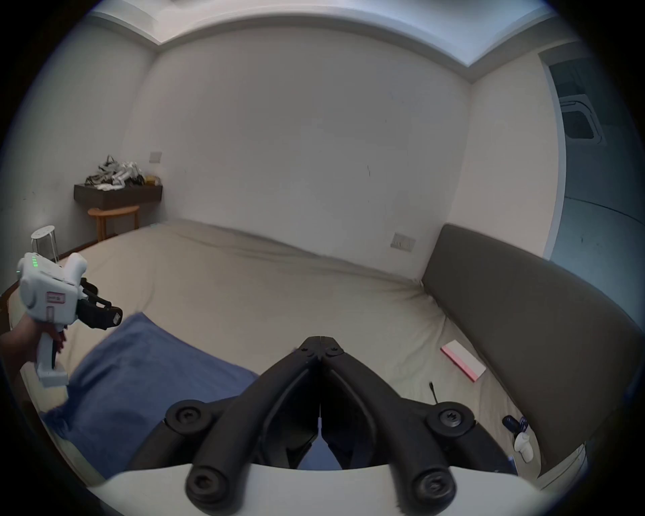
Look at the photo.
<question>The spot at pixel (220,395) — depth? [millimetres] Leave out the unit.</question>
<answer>294</answer>
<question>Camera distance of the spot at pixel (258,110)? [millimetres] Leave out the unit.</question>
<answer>1010</answer>
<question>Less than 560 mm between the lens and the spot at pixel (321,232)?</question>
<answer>no</answer>
